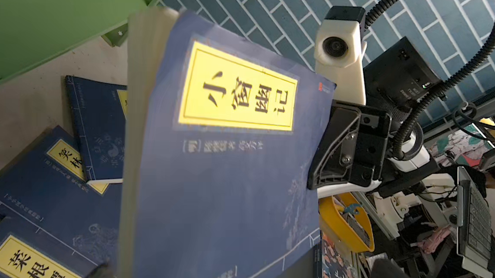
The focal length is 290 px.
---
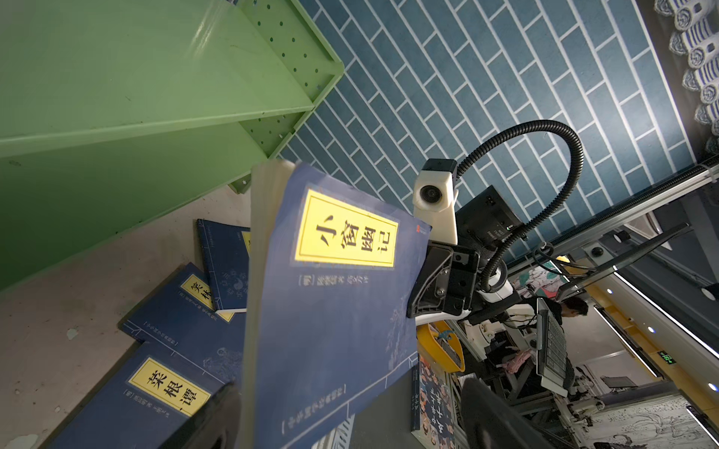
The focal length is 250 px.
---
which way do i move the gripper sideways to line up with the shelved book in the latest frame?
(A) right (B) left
B
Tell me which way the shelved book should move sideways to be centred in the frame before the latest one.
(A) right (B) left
A
